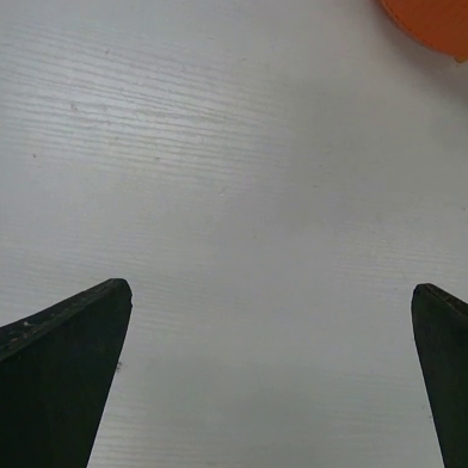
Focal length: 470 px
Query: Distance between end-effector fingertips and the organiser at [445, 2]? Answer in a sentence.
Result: Distance from the claw tips to the organiser at [445, 2] is estimated at 21.0 centimetres.
